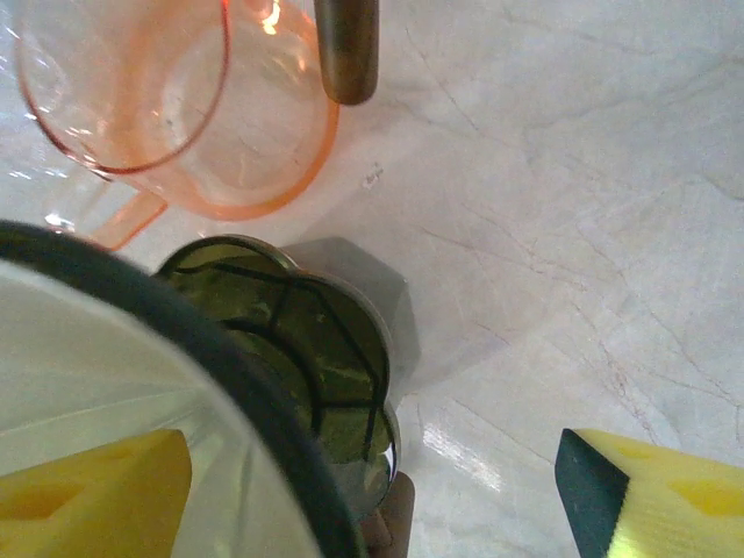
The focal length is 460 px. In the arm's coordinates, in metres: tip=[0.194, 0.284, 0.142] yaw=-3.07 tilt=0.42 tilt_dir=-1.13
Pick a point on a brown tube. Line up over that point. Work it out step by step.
Brown tube: at (347, 22)
Where the gripper would land: (392, 399)
Offset right in the picture ≈ -0.016 m
Offset up in the picture ≈ 0.112 m
Picture right, in the arm's axes = (cos(yaw), sin(yaw)) = (cos(-3.07), sin(-3.07)) = (-0.997, -0.072)
Picture up, in the arm's axes = (-sin(yaw), cos(yaw)) = (0.072, -0.997)
Move = offset right · picture right + offset up · picture up = -0.016 · (-0.997, -0.072) + 0.112 · (0.072, -0.997) = (0.024, -0.111) m
Target = tip + move = (0.194, 0.284) + (0.024, -0.111) = (0.218, 0.173) m
Distance to move = √(0.024² + (-0.111)²) = 0.114 m
Already lined up (within 0.02 m)? 0.114 ≥ 0.02, so no
